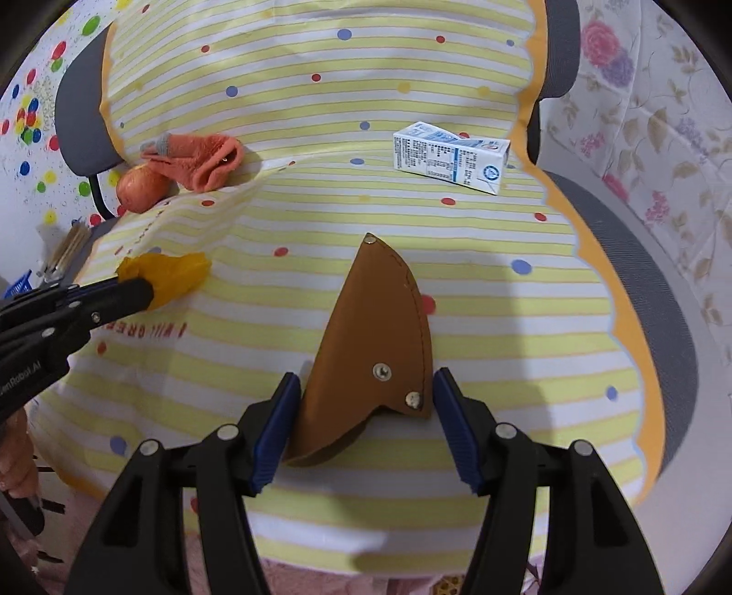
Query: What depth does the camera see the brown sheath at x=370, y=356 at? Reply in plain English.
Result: Around 12 centimetres.
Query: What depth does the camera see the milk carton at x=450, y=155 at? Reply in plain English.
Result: Around 22 centimetres.
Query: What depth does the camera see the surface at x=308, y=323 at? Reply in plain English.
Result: Around 15 centimetres.
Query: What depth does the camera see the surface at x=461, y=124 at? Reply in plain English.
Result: Around 27 centimetres.
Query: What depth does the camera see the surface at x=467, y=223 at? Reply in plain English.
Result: Around 20 centimetres.
